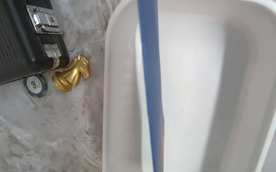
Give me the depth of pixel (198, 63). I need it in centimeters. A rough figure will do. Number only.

21

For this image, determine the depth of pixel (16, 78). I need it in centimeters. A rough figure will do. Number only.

22

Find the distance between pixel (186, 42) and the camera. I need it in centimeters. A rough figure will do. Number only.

21

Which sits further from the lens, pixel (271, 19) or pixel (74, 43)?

pixel (74, 43)

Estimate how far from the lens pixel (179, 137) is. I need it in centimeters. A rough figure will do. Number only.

24

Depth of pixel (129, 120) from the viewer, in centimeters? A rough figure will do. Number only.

24

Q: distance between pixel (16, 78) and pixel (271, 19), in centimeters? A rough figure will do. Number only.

27

